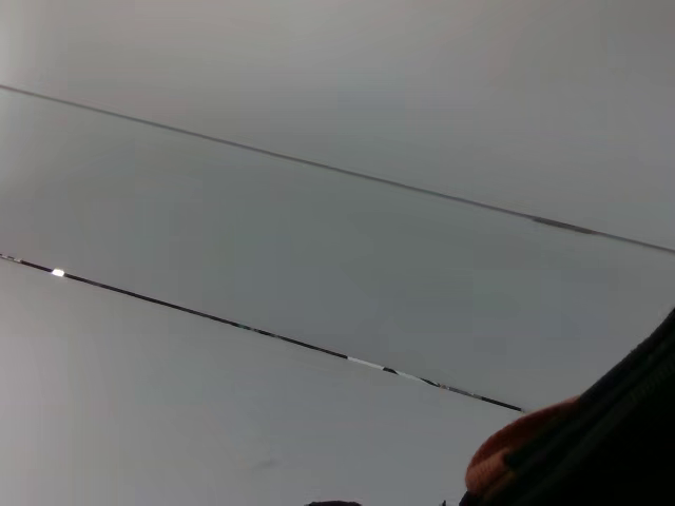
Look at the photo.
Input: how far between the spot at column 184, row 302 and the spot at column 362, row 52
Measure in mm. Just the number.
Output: 573
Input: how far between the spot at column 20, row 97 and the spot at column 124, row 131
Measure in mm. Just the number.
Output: 106
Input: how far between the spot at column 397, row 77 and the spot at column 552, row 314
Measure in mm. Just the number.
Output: 327
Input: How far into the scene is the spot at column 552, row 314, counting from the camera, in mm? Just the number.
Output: 656
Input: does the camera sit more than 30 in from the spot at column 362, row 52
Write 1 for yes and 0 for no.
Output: 0
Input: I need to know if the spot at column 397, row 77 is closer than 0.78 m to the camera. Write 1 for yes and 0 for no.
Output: 1
